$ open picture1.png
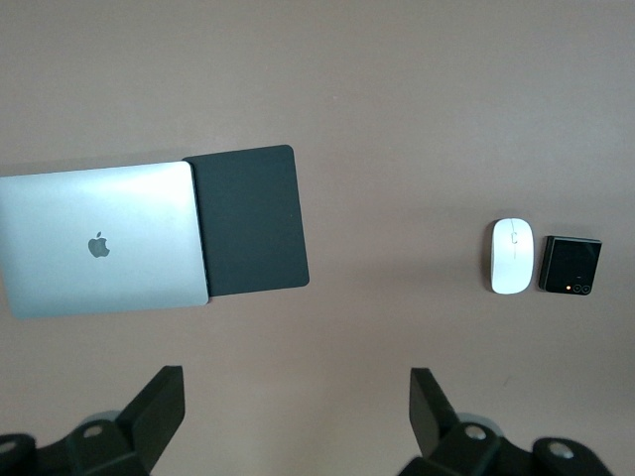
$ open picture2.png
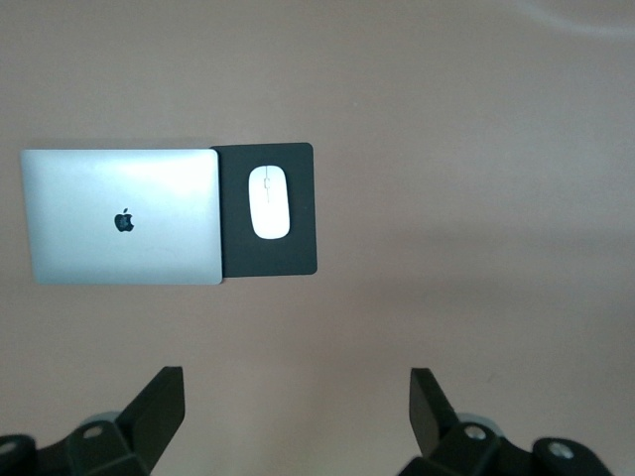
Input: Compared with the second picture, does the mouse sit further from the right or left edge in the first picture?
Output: left
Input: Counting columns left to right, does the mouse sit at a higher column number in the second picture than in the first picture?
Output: no
